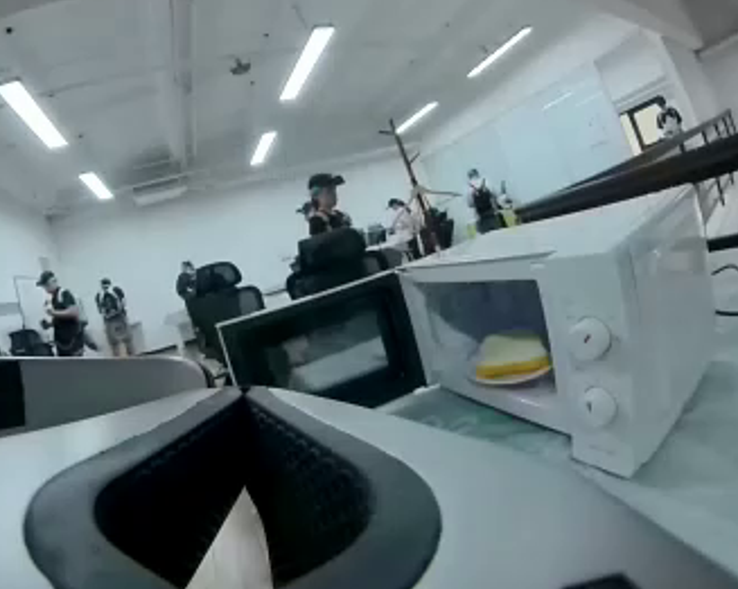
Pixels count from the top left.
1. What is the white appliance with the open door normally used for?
Heating food
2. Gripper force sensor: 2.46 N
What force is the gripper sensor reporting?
The gripper force sensor reads 2.46 N.
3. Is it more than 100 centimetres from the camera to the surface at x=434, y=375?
No.
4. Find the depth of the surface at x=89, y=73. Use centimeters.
Around 202 centimetres.
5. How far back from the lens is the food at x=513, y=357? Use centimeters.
Around 55 centimetres.
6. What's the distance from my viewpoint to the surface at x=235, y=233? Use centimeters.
Around 490 centimetres.
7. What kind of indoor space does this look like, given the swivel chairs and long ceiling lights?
Office
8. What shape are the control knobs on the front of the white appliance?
Round
